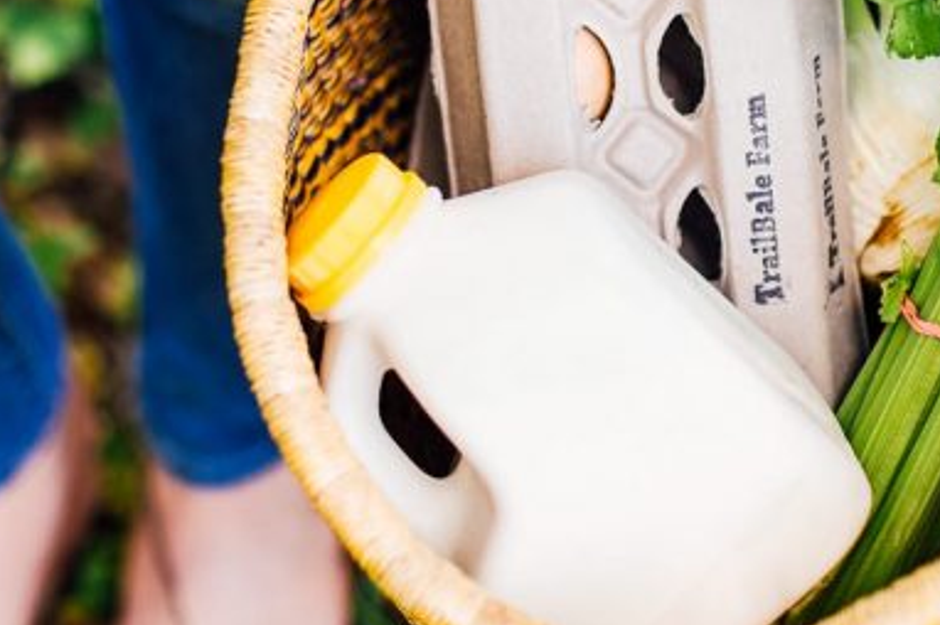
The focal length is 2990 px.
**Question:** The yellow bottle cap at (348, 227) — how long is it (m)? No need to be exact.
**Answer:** 0.05m

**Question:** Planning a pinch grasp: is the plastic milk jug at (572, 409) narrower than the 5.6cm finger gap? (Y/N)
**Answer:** N

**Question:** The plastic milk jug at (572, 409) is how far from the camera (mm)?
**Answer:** 836mm

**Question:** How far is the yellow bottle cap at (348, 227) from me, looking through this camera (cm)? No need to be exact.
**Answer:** 86cm

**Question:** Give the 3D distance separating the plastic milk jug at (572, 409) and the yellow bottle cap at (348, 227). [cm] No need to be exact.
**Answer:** 8cm

